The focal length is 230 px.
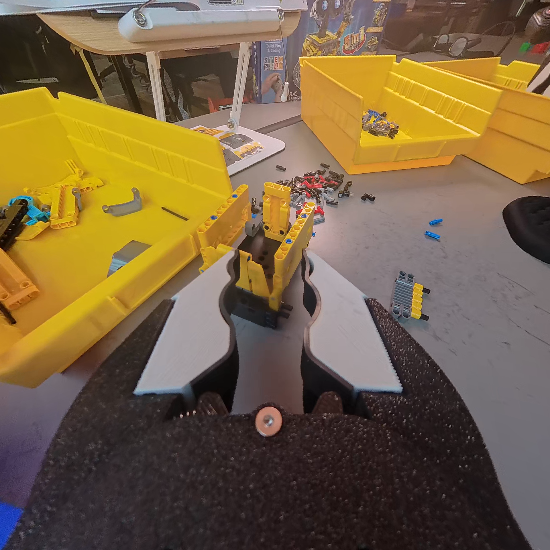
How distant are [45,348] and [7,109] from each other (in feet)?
1.043

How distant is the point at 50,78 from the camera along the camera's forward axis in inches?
60.69

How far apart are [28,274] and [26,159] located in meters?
0.177

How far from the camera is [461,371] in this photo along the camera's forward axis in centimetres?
17.9

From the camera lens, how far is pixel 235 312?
0.666 feet

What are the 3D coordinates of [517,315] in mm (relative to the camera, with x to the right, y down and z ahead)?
(222, 37, 211)

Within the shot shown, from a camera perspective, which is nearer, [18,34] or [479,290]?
[479,290]

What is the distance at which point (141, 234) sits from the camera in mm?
269

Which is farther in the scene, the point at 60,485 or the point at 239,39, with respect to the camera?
the point at 239,39

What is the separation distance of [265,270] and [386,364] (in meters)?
0.144

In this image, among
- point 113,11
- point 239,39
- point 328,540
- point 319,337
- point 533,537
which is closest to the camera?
point 328,540

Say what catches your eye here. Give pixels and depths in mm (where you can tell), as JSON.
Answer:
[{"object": "grey table", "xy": [446, 342], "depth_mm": 194}, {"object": "large yellow bin", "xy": [119, 297], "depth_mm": 166}, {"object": "yellow-and-black brick assembly", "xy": [269, 268]}]

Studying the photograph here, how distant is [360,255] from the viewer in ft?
0.848

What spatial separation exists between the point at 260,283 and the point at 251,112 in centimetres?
55.6

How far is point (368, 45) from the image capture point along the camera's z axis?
57.3 cm

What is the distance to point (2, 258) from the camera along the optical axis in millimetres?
220

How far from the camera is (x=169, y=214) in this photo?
0.293 metres

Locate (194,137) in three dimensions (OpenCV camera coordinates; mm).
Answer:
(-73, -125, 210)
